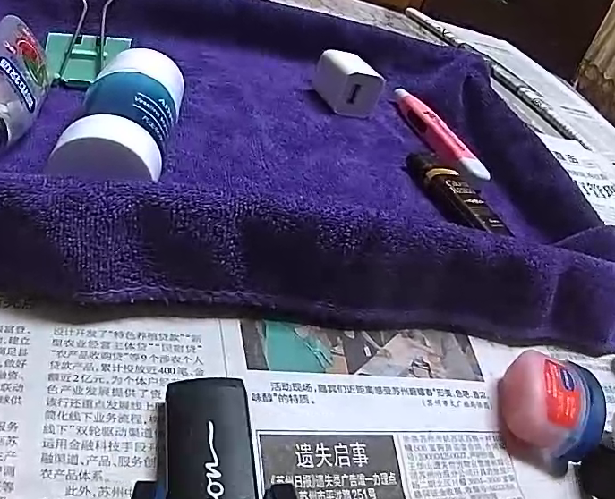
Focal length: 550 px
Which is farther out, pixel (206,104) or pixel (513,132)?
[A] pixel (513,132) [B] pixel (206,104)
[A]
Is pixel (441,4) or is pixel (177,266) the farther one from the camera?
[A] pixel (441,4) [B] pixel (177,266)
[A]
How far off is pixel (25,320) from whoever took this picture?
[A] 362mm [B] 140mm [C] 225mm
[B]
